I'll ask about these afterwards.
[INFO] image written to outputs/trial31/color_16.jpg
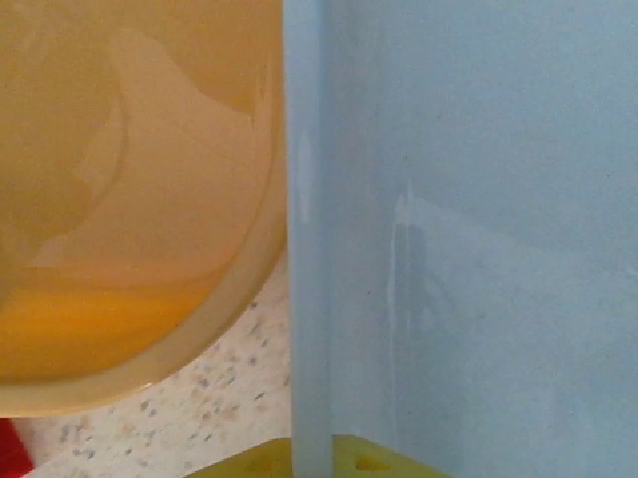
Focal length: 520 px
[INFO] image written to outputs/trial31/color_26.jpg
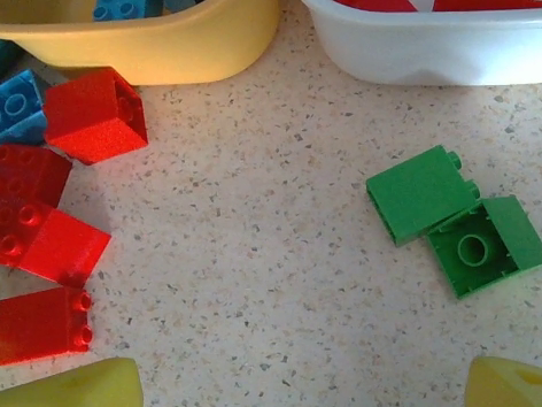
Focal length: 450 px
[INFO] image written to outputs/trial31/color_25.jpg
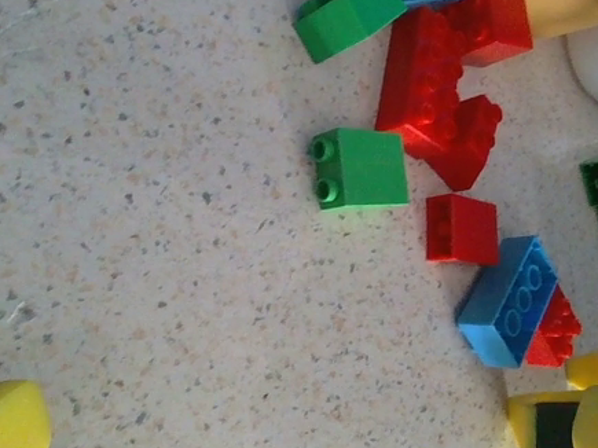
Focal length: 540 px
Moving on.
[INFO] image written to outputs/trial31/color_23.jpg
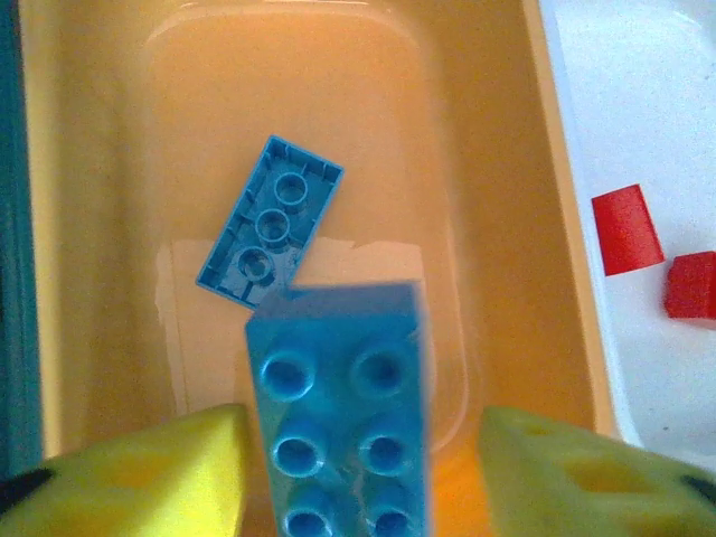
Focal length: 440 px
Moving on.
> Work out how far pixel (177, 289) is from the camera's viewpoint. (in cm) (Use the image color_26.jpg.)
22.3
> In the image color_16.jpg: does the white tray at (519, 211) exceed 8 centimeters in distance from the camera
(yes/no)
yes
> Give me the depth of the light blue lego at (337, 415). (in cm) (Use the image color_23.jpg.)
8.1
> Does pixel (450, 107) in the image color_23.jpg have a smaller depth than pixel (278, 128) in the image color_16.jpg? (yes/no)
no
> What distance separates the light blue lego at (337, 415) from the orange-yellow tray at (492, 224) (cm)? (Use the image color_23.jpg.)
12.7
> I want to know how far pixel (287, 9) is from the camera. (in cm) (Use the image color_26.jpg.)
26.0
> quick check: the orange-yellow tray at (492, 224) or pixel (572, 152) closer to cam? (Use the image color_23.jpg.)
pixel (572, 152)
